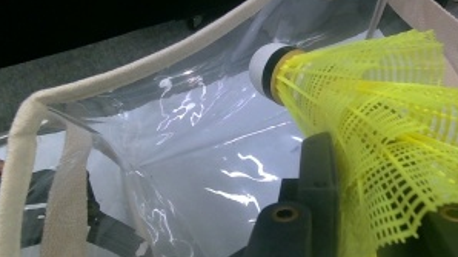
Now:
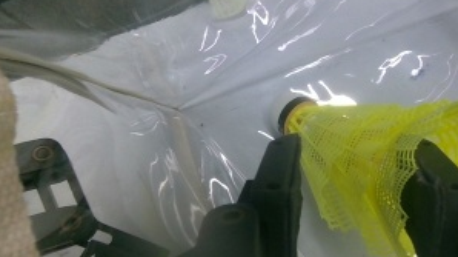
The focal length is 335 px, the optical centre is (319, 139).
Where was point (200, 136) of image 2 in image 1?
[149, 183]
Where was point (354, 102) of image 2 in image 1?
[254, 165]
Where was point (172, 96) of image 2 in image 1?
[133, 158]
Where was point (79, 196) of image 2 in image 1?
on the gripper
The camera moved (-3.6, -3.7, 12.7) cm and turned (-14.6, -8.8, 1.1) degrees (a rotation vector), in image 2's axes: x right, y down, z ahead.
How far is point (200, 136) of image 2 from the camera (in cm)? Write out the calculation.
In image 1: (149, 183)
Lens distortion: small
Without the rotation = (149, 183) rotated by (14.6, 8.8, -1.1) degrees = (210, 100)
Disparity in y = 100 − 136 = -36 px
Pixels from centre = 100 − 139 = -39 px
Depth = (focal length × move down − pixels from centre × move ahead) ÷ disparity = (335 × (-3.7) − (-39) × 12.7) ÷ (-36) = (-1239.5 − (-495.3)) ÷ (-36) = -744.2 ÷ (-36) = 20.7 cm
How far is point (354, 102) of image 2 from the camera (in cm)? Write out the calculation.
In image 1: (254, 165)
Lens distortion: small
Without the rotation = (254, 165) rotated by (14.6, 8.8, -1.1) degrees = (306, 80)
Disparity in x = 306 − 354 = -48 px
Pixels from centre = 306 − 319 = -13 px
Depth = (focal length × move right − pixels from centre × move ahead) ÷ disparity = (335 × (-3.6) − (-13) × 12.7) ÷ (-48) = (-1206 − (-165.1)) ÷ (-48) = -1040.9 ÷ (-48) = 21.7 cm
